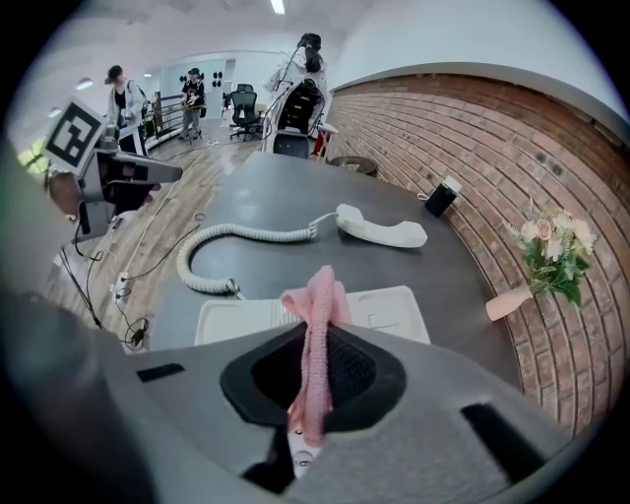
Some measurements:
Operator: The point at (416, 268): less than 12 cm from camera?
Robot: No
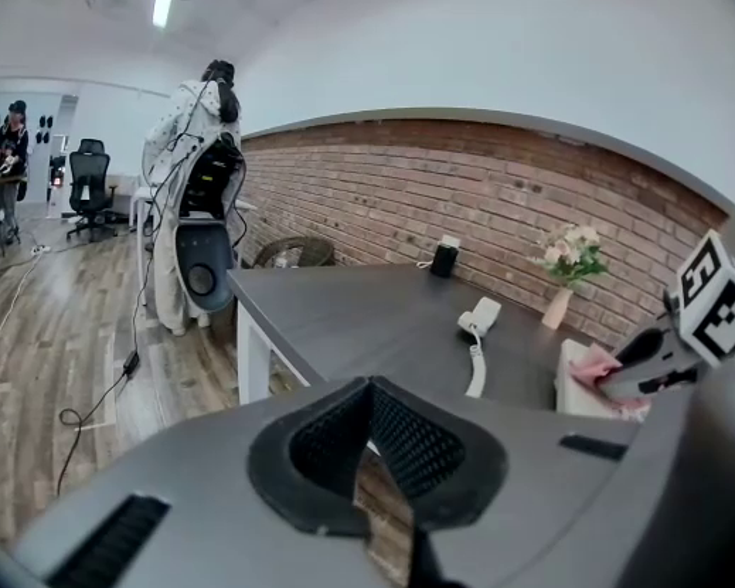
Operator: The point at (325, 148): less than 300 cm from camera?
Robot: Yes
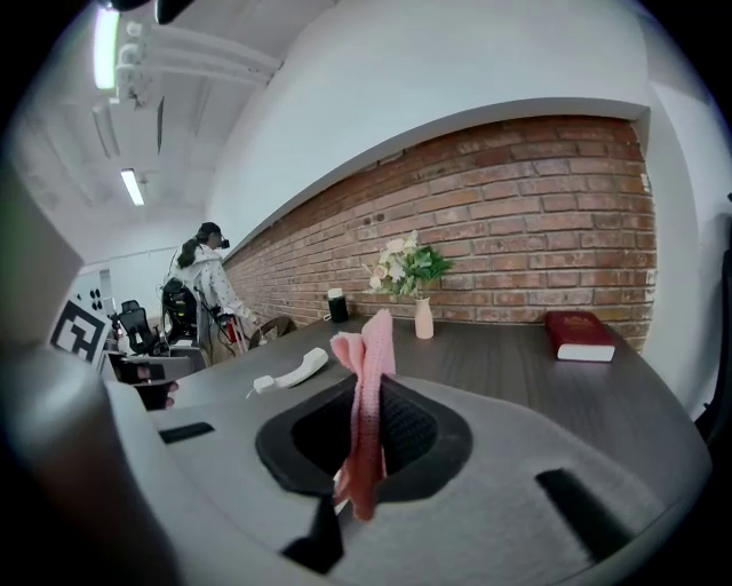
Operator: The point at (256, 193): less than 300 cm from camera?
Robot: Yes
